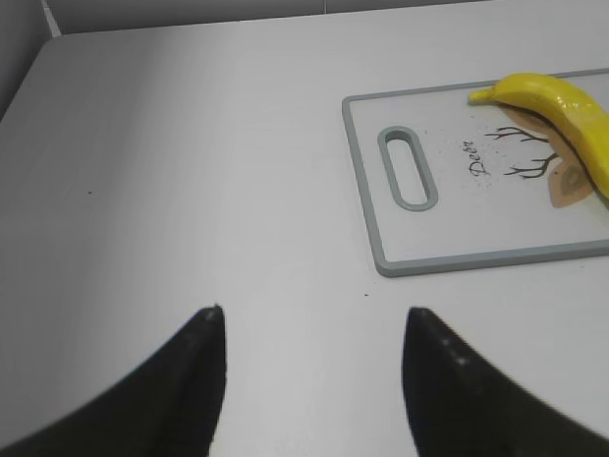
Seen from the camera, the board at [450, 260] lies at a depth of 0.38 meters.
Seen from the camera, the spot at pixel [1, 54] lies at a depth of 0.57 meters.
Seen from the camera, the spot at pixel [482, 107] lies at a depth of 0.49 meters.
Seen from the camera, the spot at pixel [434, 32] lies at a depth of 0.59 meters.
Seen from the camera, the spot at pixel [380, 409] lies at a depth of 0.33 meters.
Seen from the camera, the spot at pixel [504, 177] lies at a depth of 0.44 meters.
